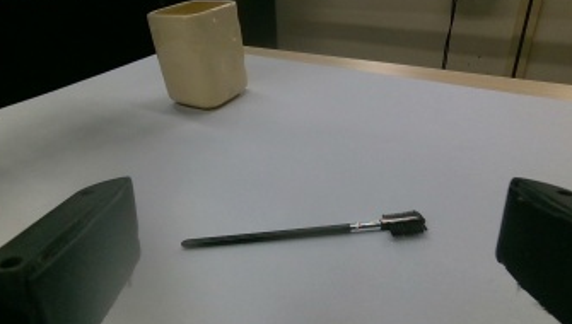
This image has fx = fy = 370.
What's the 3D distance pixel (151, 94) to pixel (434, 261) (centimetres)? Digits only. 42.7
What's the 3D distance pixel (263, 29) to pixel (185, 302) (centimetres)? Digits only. 132.4
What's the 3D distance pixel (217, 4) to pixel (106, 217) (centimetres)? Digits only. 42.7
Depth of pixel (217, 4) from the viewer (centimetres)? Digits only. 44.7
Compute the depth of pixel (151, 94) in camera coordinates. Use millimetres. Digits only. 510
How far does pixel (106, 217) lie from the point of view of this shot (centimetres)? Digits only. 7.4
